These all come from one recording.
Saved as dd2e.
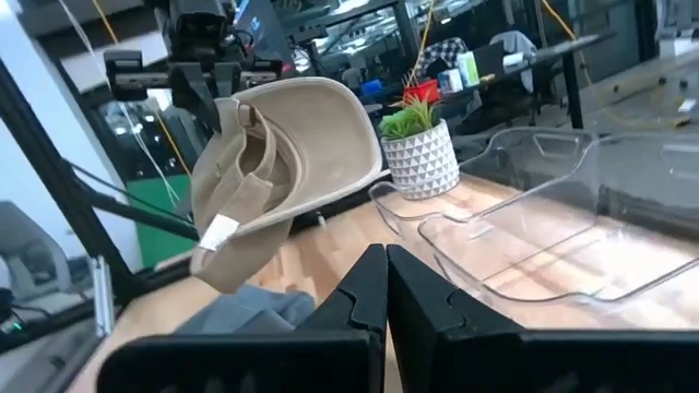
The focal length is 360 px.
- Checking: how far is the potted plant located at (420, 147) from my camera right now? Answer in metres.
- 0.651 metres
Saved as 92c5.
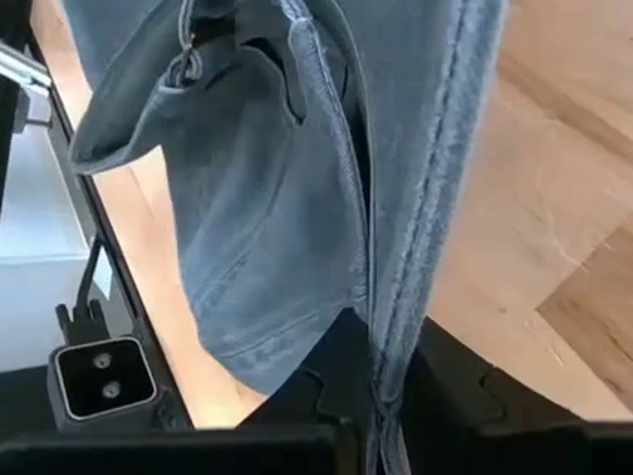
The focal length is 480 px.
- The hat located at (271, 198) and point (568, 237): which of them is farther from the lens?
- The hat located at (271, 198)
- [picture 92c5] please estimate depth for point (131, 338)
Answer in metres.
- 0.274 metres
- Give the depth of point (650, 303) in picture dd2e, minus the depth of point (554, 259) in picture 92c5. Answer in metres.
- 0.182 metres
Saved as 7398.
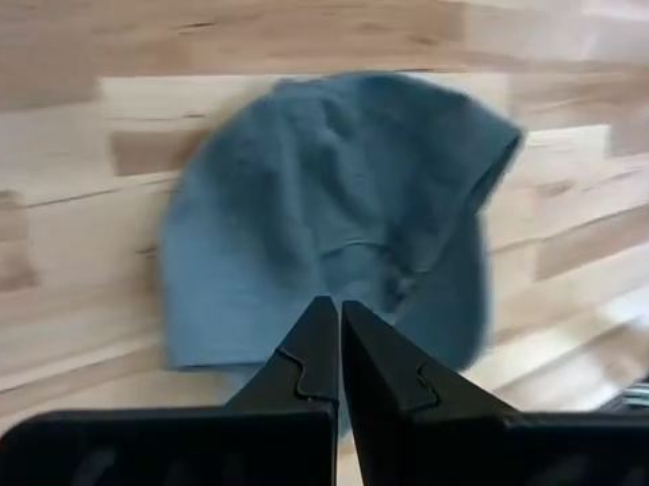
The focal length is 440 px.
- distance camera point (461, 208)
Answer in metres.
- 0.249 metres
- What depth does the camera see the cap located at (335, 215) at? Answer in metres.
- 0.260 metres
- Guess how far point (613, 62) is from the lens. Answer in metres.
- 0.401 metres
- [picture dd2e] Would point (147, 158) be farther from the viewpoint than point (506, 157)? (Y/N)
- Y
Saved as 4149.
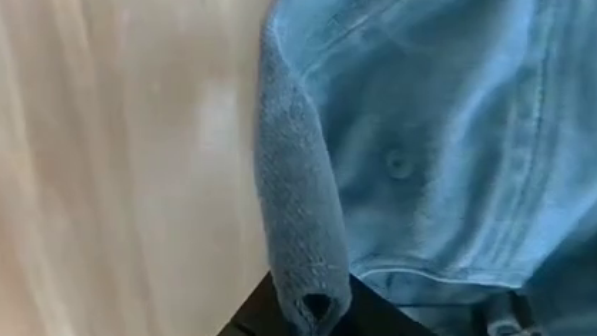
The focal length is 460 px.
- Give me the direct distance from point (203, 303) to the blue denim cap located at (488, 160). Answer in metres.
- 0.121 metres
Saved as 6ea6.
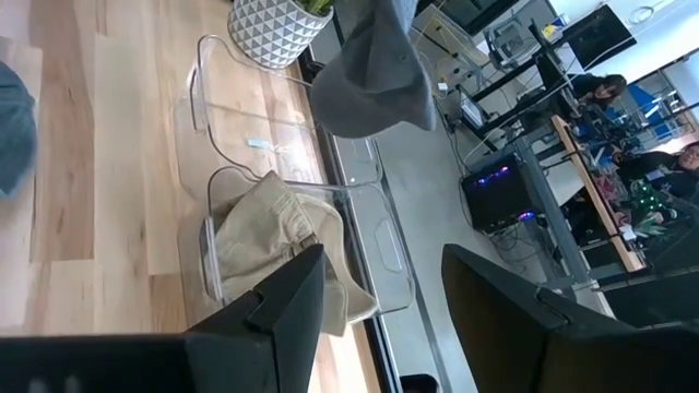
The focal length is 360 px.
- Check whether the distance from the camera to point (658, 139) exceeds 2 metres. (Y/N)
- Y
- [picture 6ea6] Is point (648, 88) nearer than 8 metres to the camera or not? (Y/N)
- Y
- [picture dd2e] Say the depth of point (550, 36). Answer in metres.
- 3.654 metres
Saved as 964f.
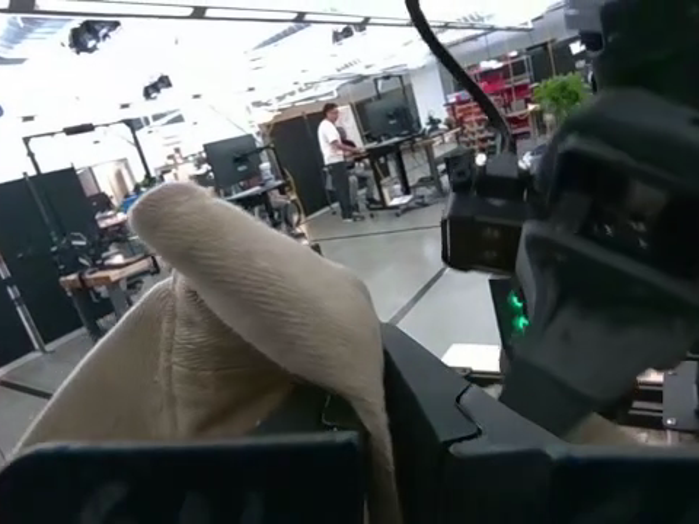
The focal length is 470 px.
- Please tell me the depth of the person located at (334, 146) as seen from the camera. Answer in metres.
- 5.186 metres
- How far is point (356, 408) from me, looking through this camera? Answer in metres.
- 0.068 metres
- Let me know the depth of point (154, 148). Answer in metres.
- 4.917 metres
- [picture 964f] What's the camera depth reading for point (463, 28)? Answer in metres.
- 4.938 metres
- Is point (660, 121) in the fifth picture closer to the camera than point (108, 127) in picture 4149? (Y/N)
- N
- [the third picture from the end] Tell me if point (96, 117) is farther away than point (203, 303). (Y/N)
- N
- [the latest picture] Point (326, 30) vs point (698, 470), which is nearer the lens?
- Point (698, 470)
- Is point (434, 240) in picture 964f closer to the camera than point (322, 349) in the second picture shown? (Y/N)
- N
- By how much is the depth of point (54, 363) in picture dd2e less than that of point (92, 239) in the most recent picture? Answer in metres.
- 3.328 metres
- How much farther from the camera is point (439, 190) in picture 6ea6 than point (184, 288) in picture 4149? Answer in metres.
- 2.845 metres
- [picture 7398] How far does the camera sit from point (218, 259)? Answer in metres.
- 0.223 metres
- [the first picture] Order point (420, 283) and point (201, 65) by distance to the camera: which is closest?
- Point (420, 283)
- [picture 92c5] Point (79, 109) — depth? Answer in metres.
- 0.385 metres
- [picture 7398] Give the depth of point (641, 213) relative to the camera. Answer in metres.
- 0.484 metres
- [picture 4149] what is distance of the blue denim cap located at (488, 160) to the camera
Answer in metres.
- 0.144 metres
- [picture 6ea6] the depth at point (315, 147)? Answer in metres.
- 0.605 metres
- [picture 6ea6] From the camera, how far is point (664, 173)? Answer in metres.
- 3.306 metres
